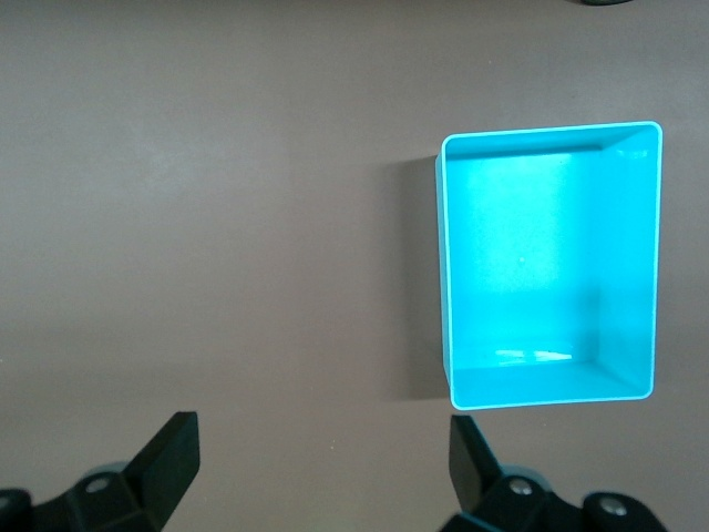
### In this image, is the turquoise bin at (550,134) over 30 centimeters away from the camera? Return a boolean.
True

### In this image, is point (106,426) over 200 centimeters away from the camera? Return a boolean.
False

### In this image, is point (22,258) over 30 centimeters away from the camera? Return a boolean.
True

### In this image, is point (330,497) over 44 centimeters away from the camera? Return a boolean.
True

